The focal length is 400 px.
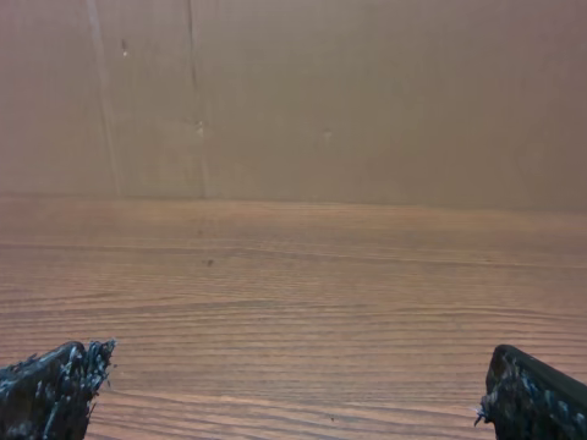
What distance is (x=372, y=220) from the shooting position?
581 millimetres

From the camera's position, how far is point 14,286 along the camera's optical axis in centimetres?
43.0

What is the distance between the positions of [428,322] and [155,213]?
417mm

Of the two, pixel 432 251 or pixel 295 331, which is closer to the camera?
pixel 295 331

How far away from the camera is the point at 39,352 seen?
0.344 meters

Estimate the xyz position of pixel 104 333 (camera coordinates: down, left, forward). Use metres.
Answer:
(0.104, 0.174, 0.366)

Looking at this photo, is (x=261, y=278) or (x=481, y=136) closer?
(x=261, y=278)

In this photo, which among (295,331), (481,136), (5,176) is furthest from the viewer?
(5,176)

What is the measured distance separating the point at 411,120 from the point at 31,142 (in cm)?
59.2

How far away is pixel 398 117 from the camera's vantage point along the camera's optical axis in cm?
57.7

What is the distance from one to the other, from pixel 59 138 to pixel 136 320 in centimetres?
39.4

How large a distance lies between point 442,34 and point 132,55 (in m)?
0.431

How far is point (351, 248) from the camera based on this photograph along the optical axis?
506 millimetres

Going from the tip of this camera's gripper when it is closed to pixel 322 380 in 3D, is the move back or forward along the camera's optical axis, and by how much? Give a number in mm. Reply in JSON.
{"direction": "forward", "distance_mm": 222}

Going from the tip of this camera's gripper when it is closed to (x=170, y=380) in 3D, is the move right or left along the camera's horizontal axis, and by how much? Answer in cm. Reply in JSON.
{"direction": "left", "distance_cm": 9.8}

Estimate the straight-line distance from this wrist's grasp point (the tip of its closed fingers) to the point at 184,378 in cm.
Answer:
25.8

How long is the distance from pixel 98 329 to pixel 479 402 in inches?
13.08

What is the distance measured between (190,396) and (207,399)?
0.045 feet

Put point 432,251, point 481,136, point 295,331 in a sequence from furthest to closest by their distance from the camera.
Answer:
point 481,136 > point 432,251 > point 295,331

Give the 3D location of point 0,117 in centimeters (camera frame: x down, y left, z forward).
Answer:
(-15.9, 45.5, 61.3)

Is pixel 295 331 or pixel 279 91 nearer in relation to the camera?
pixel 295 331

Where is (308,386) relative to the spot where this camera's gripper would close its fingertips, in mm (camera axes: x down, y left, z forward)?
(97, -12, 217)

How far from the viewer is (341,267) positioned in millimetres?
467

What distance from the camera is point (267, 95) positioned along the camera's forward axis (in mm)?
576

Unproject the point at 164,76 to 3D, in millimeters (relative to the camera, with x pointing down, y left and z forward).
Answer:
(-208, 186, 573)

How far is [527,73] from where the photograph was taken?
0.540m

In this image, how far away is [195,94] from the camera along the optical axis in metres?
0.582
